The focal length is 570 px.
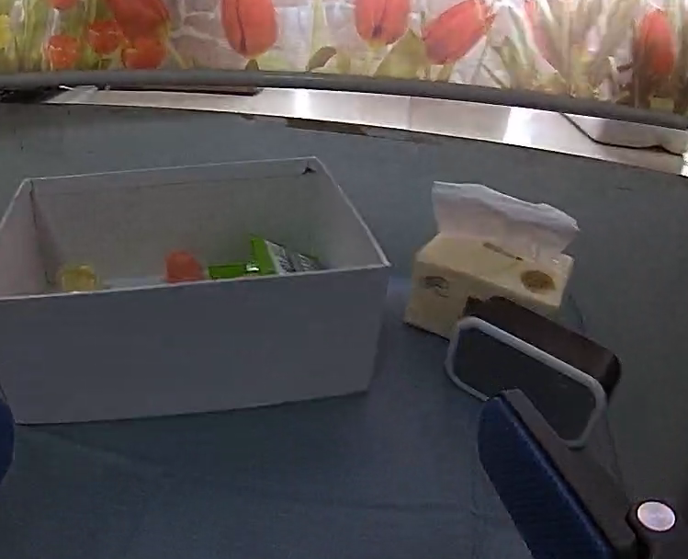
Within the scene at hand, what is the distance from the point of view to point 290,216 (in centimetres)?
56.1

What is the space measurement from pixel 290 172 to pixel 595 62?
36.6 cm

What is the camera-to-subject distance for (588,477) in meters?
0.084

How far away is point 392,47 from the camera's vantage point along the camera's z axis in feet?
1.848

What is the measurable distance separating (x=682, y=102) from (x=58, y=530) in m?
0.747

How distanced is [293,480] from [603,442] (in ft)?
0.812

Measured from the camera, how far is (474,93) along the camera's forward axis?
584mm

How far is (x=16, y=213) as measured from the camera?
0.425 m

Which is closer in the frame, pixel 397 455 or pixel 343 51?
pixel 397 455

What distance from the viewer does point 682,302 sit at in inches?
26.01

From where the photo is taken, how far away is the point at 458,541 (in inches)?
13.13

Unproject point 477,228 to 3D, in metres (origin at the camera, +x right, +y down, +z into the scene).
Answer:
(0.116, -0.042, 0.481)

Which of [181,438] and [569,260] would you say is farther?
[569,260]

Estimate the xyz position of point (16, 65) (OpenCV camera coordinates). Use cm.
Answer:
(-39.8, -26.4, 57.7)

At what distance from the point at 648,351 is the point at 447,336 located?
1.285ft

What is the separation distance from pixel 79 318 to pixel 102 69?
0.384 m

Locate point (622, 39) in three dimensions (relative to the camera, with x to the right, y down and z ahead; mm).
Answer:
(324, -255, 539)

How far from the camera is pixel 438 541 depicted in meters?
0.333

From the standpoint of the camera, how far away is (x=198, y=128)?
644 mm

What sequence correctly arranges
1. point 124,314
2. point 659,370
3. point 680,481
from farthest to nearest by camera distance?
point 680,481 → point 659,370 → point 124,314

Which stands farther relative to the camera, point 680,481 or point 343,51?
point 680,481

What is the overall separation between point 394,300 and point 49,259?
34.8cm

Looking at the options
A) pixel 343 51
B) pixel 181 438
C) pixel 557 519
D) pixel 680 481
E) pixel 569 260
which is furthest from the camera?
pixel 680 481
